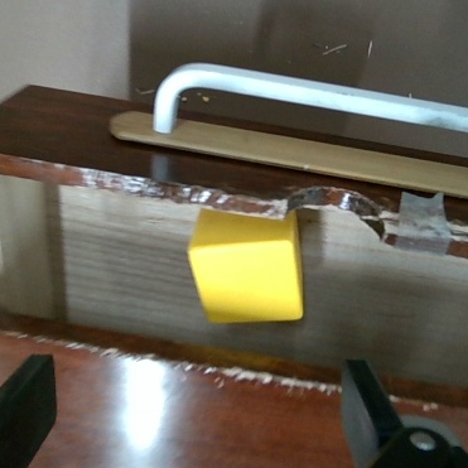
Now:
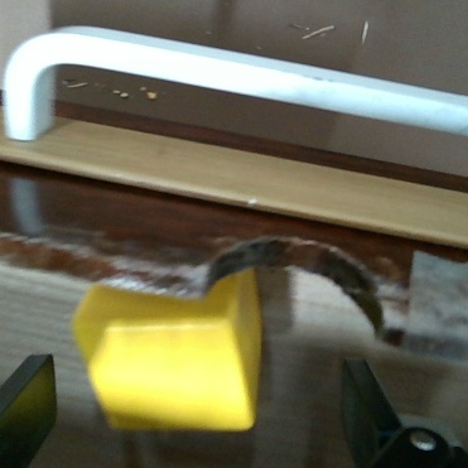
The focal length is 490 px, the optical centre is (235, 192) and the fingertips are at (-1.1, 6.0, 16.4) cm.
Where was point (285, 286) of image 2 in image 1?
[319, 232]
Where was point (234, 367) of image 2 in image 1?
[293, 274]
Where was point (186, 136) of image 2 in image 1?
[258, 129]
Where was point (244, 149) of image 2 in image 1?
[295, 137]
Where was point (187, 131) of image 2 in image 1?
[257, 126]
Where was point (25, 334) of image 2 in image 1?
[128, 275]
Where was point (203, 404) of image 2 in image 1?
[271, 297]
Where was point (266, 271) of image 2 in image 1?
[306, 221]
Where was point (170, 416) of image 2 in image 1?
[247, 310]
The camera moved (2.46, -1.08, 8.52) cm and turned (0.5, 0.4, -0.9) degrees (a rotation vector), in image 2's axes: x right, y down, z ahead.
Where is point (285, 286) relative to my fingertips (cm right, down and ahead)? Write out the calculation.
Same point in image 1: (319, 232)
Lens distortion: small
With the camera's turn undone = (319, 232) rotated by (-0.5, -0.4, 0.9) degrees = (315, 238)
Shift in y = 238 - 286 = -48 px
Pixels from centre = 238 - 192 = 46 px
Depth = (focal length * move down - pixels from centre * move ahead) / shift = (490 * (-1.08) - 46 * 8.52) / (-48) = (-529.2 - 391.92) / (-48) = -921.12 / (-48) = 19.2 cm
Right of the camera = (x - centre x) * depth / focal length = (285 - 235) * 19.2 / 490 = 2.0 cm
Down from the camera = (y - centre y) * depth / focal length = (286 - 192) * 19.2 / 490 = 3.7 cm
Offset = (right, down, depth) - fingertips = (2.0, 3.7, 19.2) - (-1.1, 6.0, 16.4) = (3.1, -2.3, 2.8) cm
Between the fingers? no
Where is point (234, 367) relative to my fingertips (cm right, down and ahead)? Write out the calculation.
Same point in image 1: (293, 274)
Lens distortion: small
With the camera's turn undone = (293, 274) rotated by (-0.5, -0.4, 0.9) degrees = (288, 279)
Shift in y = 279 - 367 = -88 px
Pixels from centre = 279 - 192 = 87 px
Depth = (focal length * move down - pixels from centre * move ahead) / shift = (490 * (-1.08) - 87 * 8.52) / (-88) = (-529.2 - 741.24) / (-88) = -1270.44 / (-88) = 14.4 cm
Right of the camera = (x - centre x) * depth / focal length = (234 - 235) * 14.4 / 490 = 0.0 cm
Down from the camera = (y - centre y) * depth / focal length = (367 - 192) * 14.4 / 490 = 5.1 cm
Offset = (right, down, depth) - fingertips = (0.0, 5.1, 14.4) - (-1.1, 6.0, 16.4) = (1.1, -0.9, -2.0) cm
Between the fingers? maybe
